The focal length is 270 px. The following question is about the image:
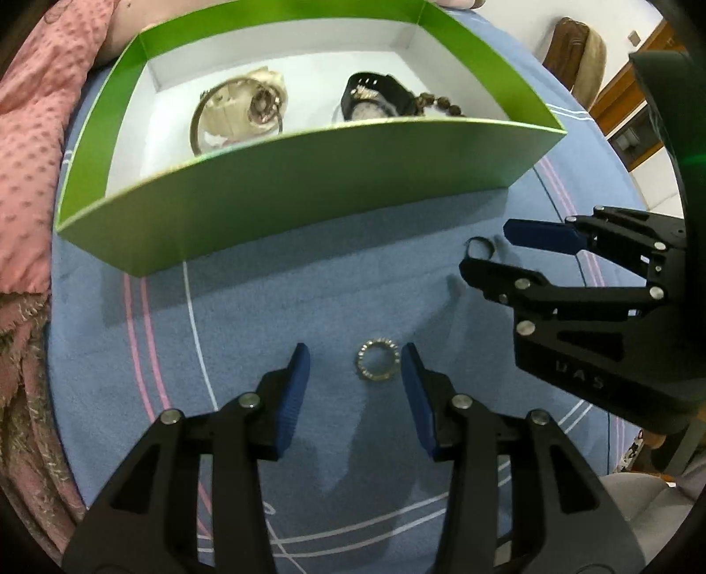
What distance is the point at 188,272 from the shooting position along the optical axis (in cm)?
13.2

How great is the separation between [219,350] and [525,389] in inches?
7.37

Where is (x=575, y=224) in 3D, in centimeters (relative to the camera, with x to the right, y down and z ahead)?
(12.3, -3.2, 11.1)

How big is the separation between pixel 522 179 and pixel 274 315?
220 mm

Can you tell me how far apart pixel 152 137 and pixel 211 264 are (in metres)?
0.132

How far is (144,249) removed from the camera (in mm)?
103

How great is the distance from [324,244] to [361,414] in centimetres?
9.3

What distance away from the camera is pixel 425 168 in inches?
4.92

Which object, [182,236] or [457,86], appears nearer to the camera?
[182,236]

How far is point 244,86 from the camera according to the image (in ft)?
0.393

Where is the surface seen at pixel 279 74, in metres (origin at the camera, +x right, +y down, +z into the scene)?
(-0.048, -0.136, 0.135)

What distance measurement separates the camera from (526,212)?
180 millimetres

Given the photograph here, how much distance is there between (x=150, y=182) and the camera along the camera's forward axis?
0.068 m

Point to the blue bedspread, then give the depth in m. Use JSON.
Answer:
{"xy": [274, 318], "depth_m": 0.134}

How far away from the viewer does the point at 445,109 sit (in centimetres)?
19.0

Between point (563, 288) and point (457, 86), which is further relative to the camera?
point (457, 86)

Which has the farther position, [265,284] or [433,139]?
[265,284]

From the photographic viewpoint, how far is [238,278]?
0.136 m
